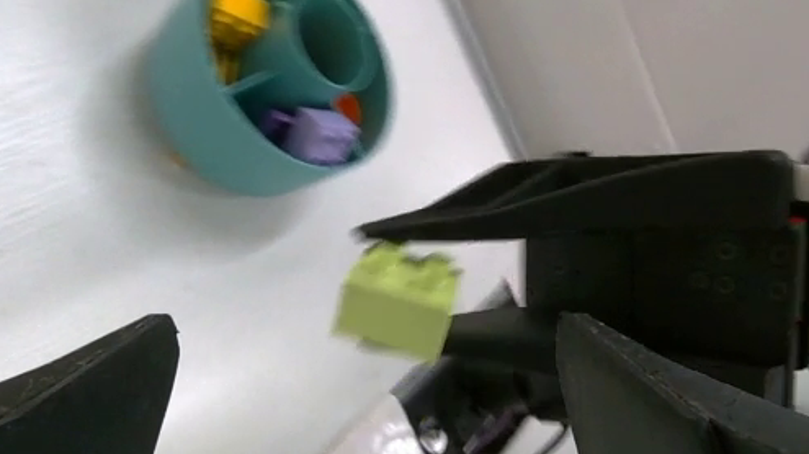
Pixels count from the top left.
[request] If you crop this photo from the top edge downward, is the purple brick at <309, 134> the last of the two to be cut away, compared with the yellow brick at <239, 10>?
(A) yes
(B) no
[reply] A
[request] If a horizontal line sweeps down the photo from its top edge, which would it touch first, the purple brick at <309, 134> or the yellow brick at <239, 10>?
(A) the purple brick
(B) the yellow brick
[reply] B
